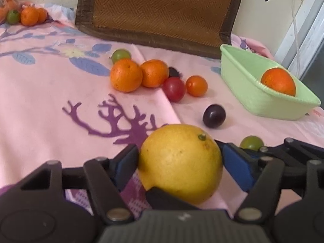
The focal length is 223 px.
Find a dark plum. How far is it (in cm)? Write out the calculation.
Pixel: (214, 115)
Edges: (204, 125), (223, 107)
Size in pixels = √((223 − 204)² + (125 − 107)²) = 26 px
True size ≈ 2.9 cm
Depth = focal length × true size ÷ size in pixels = 223 × 2.9 ÷ 26 = 24.9 cm
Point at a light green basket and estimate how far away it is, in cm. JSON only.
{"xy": [244, 81], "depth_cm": 32.3}
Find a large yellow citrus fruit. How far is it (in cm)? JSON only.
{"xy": [180, 162], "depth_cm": 12.1}
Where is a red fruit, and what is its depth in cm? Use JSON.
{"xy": [174, 88], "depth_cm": 26.6}
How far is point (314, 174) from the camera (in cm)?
7.8
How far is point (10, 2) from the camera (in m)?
0.300
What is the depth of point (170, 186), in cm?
11.7
